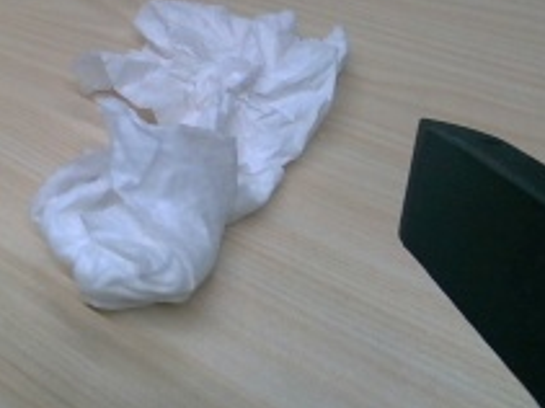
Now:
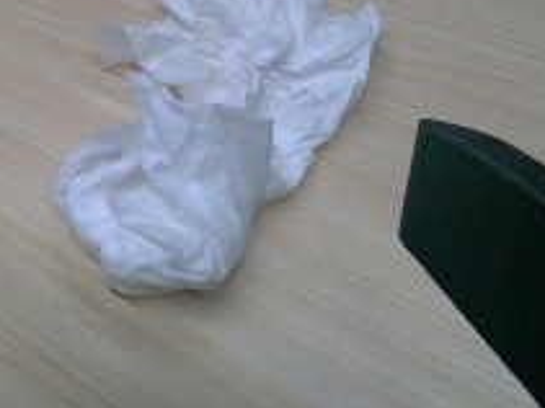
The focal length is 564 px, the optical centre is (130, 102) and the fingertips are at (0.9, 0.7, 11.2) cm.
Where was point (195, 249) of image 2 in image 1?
[163, 261]
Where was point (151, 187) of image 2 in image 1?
[122, 205]
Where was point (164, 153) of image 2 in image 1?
[132, 173]
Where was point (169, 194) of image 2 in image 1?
[139, 212]
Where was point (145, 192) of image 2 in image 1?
[118, 210]
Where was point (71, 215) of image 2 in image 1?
[47, 233]
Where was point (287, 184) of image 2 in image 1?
[257, 200]
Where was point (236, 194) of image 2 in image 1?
[204, 211]
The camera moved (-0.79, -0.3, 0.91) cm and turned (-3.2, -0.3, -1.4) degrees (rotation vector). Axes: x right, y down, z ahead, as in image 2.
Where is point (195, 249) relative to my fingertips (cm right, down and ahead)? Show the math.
Same point in image 1: (163, 261)
Lens distortion: small
Without the rotation = (163, 261) rotated by (3.2, 0.3, 1.4) degrees = (162, 228)
Shift in x = 162 - 195 = -33 px
Pixels from centre = 162 - 130 = 32 px
Depth = (focal length * move right - pixels from centre * move ahead) / shift = (564 * (-0.79) - 32 * 0.91) / (-33) = (-445.56 - 29.12) / (-33) = -474.68 / (-33) = 14.4 cm
Right of the camera = (x - centre x) * depth / focal length = (195 - 130) * 14.4 / 564 = 1.7 cm
Down from the camera = (y - centre y) * depth / focal length = (249 - 102) * 14.4 / 564 = 3.8 cm
Offset = (right, down, depth) - fingertips = (1.7, 3.8, 14.4) - (0.9, 0.7, 11.2) = (0.8, 3.1, 3.2) cm
Would closing now pinch that exact spot? no
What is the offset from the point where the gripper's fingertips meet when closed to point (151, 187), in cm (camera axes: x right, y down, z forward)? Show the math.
Same point in image 1: (122, 205)
Lens distortion: small
Without the rotation = (122, 205) rotated by (3.2, 0.3, 1.4) degrees = (123, 173)
Shift in x = 123 - 151 = -28 px
Pixels from centre = 123 - 130 = -7 px
Depth = (focal length * move right - pixels from centre * move ahead) / shift = (564 * (-0.79) - (-7) * 0.91) / (-28) = (-445.56 - (-6.37)) / (-28) = -439.19 / (-28) = 15.7 cm
Right of the camera = (x - centre x) * depth / focal length = (151 - 130) * 15.7 / 564 = 0.6 cm
Down from the camera = (y - centre y) * depth / focal length = (187 - 102) * 15.7 / 564 = 2.4 cm
Offset = (right, down, depth) - fingertips = (0.6, 2.4, 15.7) - (0.9, 0.7, 11.2) = (-0.3, 1.7, 4.5) cm
Would closing now pinch that exact spot? no
